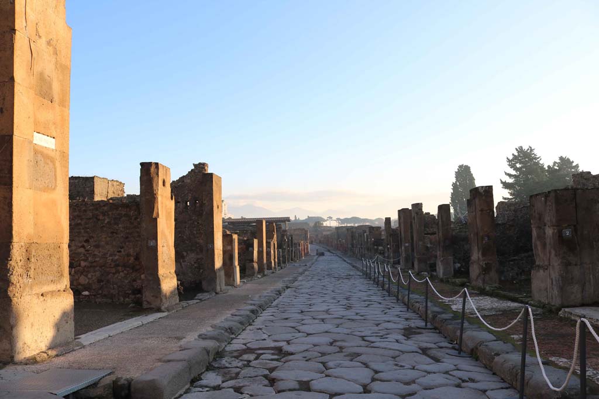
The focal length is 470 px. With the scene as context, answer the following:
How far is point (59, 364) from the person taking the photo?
4820 mm

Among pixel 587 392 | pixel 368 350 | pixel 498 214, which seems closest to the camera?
pixel 587 392

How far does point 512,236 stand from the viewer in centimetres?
1570

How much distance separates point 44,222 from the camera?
18.0 feet

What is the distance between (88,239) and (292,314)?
445cm

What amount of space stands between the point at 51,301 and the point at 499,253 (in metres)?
13.9

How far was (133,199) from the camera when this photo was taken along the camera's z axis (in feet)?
44.9

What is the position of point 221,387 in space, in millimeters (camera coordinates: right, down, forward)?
(-736, 1789, 4488)

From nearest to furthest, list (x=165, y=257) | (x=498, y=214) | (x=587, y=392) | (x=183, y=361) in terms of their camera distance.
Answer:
(x=587, y=392) → (x=183, y=361) → (x=165, y=257) → (x=498, y=214)

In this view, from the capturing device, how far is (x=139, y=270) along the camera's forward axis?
31.3ft

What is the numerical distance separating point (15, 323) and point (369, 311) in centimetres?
624

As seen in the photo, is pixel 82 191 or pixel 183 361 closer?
pixel 183 361

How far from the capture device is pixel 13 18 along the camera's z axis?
5.10m

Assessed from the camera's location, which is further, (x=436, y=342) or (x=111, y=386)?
(x=436, y=342)

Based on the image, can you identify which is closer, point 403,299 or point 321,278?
point 403,299

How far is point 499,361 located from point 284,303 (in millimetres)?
6632

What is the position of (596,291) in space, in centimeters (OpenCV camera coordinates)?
(508, 157, 808)

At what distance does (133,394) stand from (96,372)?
0.57 meters

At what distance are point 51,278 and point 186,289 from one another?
24.2 ft

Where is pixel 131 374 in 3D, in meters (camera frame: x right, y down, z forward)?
(-1.51, 1.58, 4.27)

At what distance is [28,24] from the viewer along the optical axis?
5363mm

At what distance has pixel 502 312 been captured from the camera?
7.95 metres

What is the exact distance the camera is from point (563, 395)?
11.4 feet
